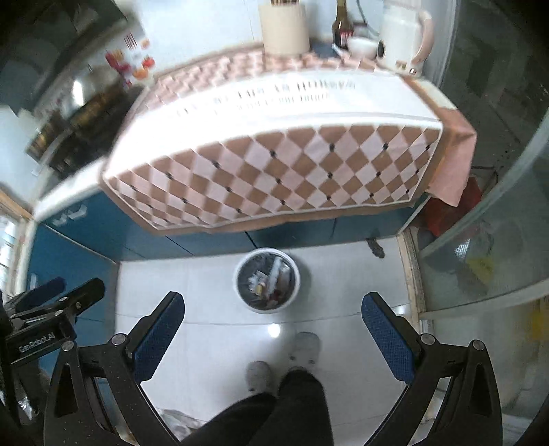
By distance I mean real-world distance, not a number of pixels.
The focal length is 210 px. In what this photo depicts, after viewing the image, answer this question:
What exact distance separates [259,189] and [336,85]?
331 mm

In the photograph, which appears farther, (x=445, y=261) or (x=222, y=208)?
(x=445, y=261)

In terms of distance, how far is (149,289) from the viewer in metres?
1.13

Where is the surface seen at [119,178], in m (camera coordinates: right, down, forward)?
(-0.404, -0.141, 0.431)

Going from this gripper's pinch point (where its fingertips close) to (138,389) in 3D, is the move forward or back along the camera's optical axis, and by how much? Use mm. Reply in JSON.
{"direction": "back", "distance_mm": 85}

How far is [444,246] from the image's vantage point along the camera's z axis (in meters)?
0.70

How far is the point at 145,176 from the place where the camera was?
0.44 m

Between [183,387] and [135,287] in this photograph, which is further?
[135,287]

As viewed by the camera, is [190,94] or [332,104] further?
[190,94]

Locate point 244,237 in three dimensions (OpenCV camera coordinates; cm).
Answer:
(-12.6, 2.3, 90.5)

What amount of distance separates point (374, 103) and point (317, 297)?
34.31 inches

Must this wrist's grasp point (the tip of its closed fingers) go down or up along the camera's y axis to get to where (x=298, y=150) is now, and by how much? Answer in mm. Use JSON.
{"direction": "up", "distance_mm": 206}

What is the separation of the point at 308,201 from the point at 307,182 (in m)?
0.08

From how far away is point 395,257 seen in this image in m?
1.00

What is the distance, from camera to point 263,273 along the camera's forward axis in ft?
3.06

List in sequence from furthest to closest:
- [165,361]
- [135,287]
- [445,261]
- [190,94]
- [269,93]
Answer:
1. [135,287]
2. [165,361]
3. [445,261]
4. [190,94]
5. [269,93]

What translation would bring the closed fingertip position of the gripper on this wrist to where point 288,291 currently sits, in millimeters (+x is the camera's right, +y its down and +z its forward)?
(58, 205, 711)

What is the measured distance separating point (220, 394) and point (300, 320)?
591mm

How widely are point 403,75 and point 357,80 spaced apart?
0.639 ft

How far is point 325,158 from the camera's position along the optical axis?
0.43 m

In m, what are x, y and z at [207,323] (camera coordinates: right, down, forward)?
(-0.355, 0.480, 1.010)

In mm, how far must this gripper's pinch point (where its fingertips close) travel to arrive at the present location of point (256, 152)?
351

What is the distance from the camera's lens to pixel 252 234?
87.1 centimetres

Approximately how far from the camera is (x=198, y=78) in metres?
0.55

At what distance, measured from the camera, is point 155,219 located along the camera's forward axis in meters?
0.60

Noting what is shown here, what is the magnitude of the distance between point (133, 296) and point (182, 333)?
1.493ft

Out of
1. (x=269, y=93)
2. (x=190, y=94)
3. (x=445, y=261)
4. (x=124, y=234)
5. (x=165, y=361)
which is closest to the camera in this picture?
(x=269, y=93)
